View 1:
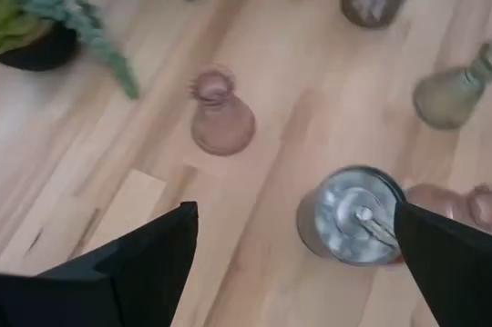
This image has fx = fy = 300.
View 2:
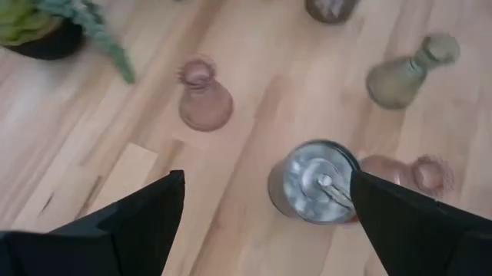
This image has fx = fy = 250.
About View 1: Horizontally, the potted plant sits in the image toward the left.
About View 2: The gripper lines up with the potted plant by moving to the left.
